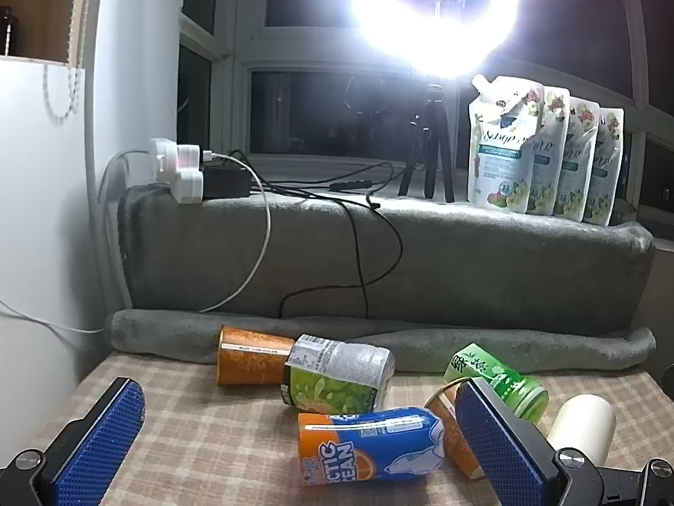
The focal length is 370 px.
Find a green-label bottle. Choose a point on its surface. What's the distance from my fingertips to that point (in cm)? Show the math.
Where the fingertips would meet: at (301, 369), depth ≈ 13.1 cm
Green-label bottle: at (339, 382), depth ≈ 32.9 cm
Ahead = object depth - fingertip depth = 32.9 - 13.1 = 19.8 cm
Right of the fingertips ≈ 3.4 cm
Down from the fingertips ≈ 6.5 cm
Total distance = √(ahead² + right² + down²) = √(19.8² + 3.4² + 6.5²) = 21.1 cm
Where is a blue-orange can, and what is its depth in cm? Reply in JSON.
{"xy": [369, 448], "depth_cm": 26.5}
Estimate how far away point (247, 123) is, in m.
1.130
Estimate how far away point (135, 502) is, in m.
0.246
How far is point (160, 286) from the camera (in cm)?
48.9
